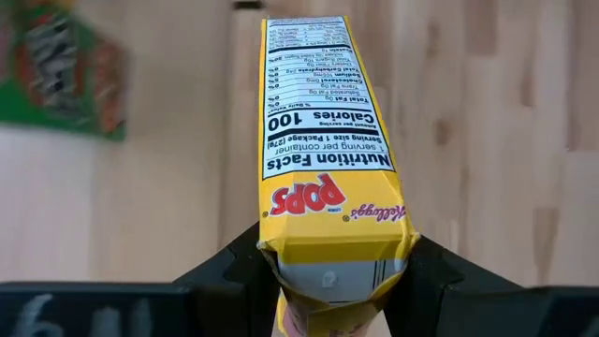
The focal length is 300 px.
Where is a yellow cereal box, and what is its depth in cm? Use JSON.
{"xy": [340, 237], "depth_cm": 6.3}
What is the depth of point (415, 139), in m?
0.387
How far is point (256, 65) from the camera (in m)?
0.392
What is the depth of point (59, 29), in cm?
16.7
